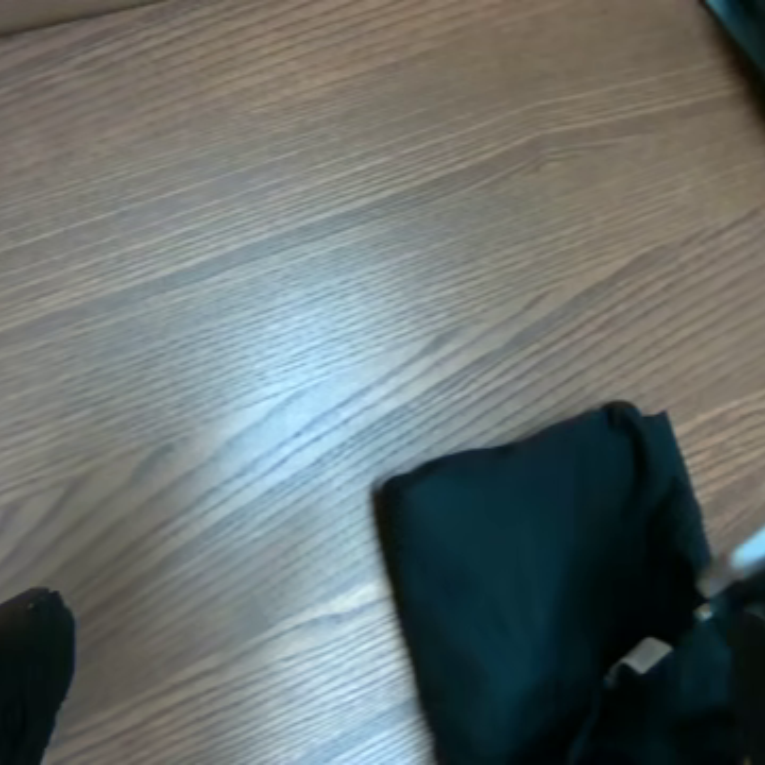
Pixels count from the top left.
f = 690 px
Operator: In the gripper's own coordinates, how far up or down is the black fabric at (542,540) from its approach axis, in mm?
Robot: Down by 192 millimeters
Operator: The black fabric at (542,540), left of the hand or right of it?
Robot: Right
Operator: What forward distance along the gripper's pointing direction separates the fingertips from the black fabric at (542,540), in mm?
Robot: 257 millimeters
